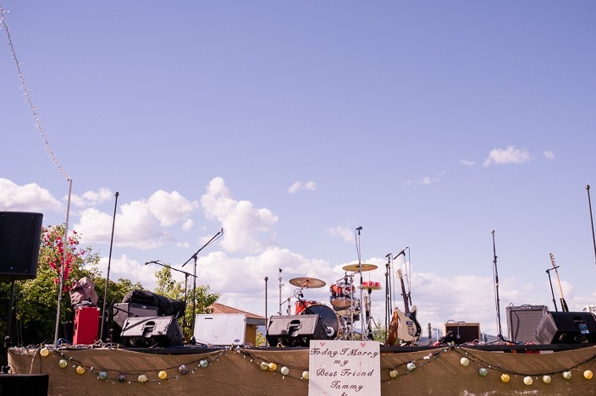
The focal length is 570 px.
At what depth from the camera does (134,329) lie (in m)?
6.38

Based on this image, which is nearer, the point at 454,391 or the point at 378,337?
the point at 454,391

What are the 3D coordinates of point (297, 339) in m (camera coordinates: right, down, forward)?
(0.00, 1.57, 6.39)

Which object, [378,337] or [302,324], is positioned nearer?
[302,324]

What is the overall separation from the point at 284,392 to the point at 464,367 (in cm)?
187

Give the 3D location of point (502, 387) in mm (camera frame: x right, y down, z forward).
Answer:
(2100, 1940, 5879)

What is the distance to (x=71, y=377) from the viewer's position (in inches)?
235

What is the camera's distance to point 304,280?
11870 mm

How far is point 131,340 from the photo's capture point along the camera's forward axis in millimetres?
6362

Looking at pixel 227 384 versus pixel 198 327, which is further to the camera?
pixel 198 327

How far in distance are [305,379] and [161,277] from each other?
10.5m

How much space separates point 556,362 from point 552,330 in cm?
47

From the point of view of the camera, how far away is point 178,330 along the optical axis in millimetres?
6507

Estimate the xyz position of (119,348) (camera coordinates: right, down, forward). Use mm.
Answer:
(-1892, 1594, 6150)

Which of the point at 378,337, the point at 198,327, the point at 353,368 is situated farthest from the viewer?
the point at 378,337

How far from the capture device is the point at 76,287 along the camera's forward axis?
28.4 ft

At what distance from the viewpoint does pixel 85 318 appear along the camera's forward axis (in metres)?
8.04

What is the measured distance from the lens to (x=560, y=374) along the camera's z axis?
5868 mm

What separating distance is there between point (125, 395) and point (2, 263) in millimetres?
1870

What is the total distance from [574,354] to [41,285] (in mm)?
10853

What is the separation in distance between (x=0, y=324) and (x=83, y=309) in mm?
5022

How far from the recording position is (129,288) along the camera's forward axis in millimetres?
15784

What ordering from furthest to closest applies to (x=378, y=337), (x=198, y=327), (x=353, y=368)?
(x=378, y=337) > (x=198, y=327) > (x=353, y=368)
